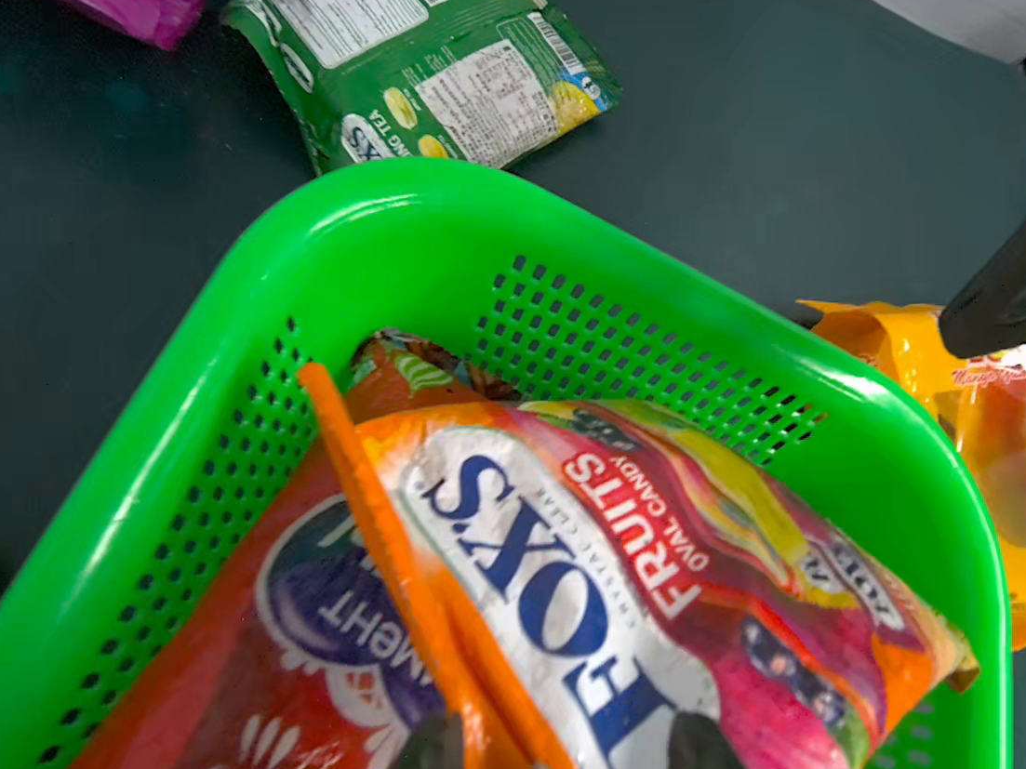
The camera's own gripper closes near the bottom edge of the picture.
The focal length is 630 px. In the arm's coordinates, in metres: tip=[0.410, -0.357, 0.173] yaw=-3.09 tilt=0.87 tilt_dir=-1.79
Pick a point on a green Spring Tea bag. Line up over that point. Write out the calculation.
Green Spring Tea bag: at (420, 39)
Where the gripper would land: (518, 727)
Error right in the picture ~ -0.033 m
Error up in the picture ~ 0.257 m
Picture right, in the arm's axes = (cos(yaw), sin(yaw)) = (cos(-3.09), sin(-3.09)) = (-0.999, -0.052)
Picture up, in the arm's axes = (-sin(yaw), cos(yaw)) = (0.052, -0.999)
Move = error right * picture right + error up * picture up = -0.033 * (-0.999, -0.052) + 0.257 * (0.052, -0.999) = (0.046, -0.255) m
Target = tip + move = (0.410, -0.357) + (0.046, -0.255) = (0.456, -0.612) m
Distance to move = sqrt(0.046**2 + (-0.255)**2) = 0.259 m
Lined up before the move (within 0.02 m)? 0.259 >= 0.02, so no
